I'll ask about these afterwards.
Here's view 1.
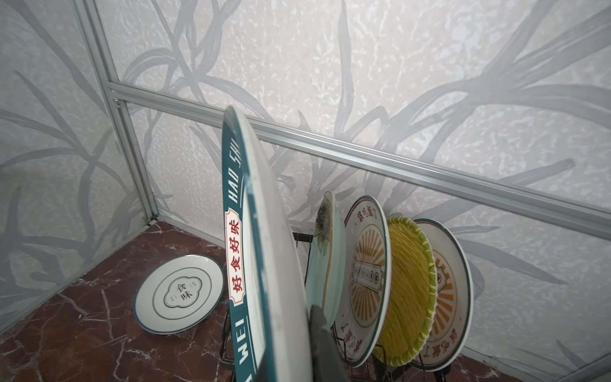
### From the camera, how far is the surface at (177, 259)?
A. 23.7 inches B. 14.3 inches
A.

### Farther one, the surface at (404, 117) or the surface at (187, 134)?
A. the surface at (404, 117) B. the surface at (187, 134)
B.

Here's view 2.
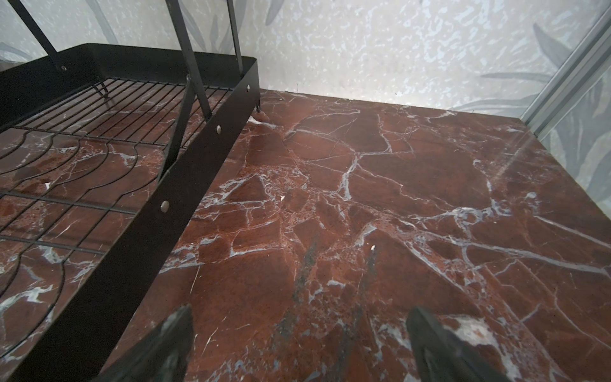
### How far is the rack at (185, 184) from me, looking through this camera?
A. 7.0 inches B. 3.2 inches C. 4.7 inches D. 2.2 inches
A.

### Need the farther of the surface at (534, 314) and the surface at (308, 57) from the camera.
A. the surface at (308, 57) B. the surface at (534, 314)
A.

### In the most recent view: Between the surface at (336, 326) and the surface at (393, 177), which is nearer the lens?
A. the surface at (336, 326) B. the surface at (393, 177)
A.

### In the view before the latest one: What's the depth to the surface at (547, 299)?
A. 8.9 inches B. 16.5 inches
B.

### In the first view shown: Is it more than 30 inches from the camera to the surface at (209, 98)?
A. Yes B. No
B.

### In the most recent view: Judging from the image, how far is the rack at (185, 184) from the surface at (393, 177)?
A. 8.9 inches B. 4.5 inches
A.

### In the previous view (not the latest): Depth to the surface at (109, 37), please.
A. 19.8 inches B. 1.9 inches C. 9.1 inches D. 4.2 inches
A.

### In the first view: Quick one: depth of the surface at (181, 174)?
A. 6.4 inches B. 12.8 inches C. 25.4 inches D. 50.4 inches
C.

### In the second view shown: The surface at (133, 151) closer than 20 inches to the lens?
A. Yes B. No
A.

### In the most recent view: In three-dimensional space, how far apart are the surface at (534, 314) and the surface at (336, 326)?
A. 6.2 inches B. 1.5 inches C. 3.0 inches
A.

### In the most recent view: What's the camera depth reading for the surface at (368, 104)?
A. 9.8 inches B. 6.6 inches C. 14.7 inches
C.

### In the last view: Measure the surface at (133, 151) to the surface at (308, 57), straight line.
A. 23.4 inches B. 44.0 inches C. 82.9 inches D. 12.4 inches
D.

